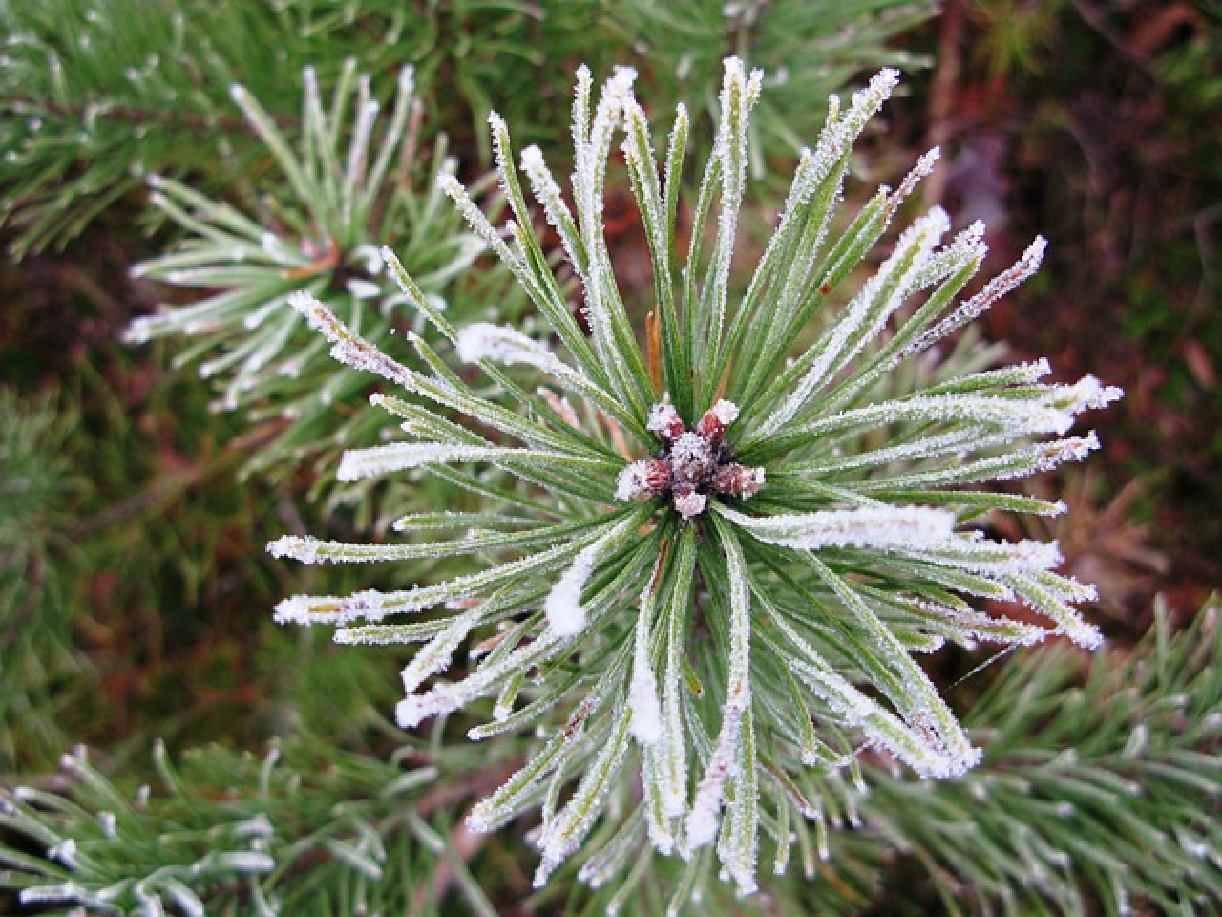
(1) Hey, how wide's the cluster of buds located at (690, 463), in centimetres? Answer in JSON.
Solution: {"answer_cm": 1.6}
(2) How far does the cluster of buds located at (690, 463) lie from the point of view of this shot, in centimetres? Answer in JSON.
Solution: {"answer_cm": 15.2}
